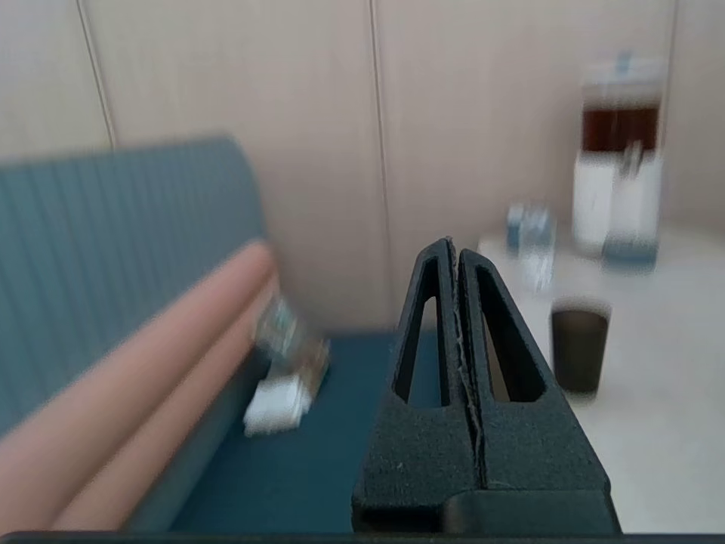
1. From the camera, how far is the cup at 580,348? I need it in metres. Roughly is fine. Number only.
0.61
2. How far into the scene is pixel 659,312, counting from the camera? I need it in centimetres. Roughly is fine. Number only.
87
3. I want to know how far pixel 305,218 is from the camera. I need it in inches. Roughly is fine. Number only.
61
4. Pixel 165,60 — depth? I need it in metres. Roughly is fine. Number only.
1.39
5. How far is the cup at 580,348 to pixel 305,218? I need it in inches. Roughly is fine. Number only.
43
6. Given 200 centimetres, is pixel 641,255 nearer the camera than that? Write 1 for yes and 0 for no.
1
